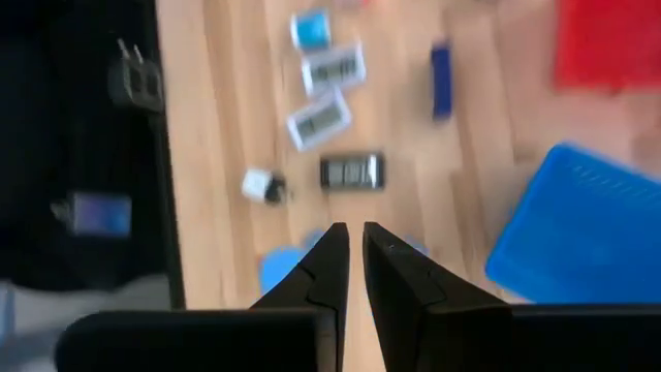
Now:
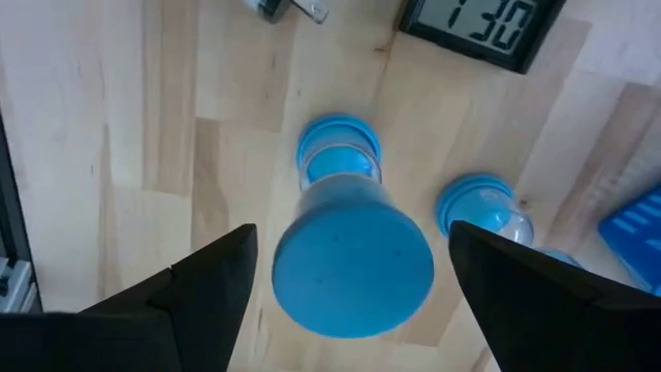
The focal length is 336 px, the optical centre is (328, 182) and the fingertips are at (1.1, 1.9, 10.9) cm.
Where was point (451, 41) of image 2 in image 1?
[349, 187]
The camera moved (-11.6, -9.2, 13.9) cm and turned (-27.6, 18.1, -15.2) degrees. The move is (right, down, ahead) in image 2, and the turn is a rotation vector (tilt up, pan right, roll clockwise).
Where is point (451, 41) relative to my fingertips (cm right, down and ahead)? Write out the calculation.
Match in image 1: (349, 187)
Lens distortion: small
Corrected for the turn = (349, 187) rotated by (27.6, -18.1, 15.2) degrees = (258, 1)
Disparity in x = 258 − 451 = -193 px
Pixels from centre = 258 − 328 = -70 px
Depth = (focal length × move right − pixels from centre × move ahead) ÷ disparity = (336 × (-11.6) − (-70) × 13.9) ÷ (-193) = (-3897.6 − (-973)) ÷ (-193) = -2924.6 ÷ (-193) = 15.2 cm
Right of the camera = (x − centre x) × depth ÷ focal length = (451 − 328) × 15.2 ÷ 336 = 5.6 cm
Down from the camera = (y − centre y) × depth ÷ focal length = (41 − 182) × 15.2 ÷ 336 = -6.4 cm
Offset = (right, down, depth) − fingertips = (5.6, -6.4, 15.2) − (1.1, 1.9, 10.9) = (4.5, -8.3, 4.3) cm
Between the fingers? no
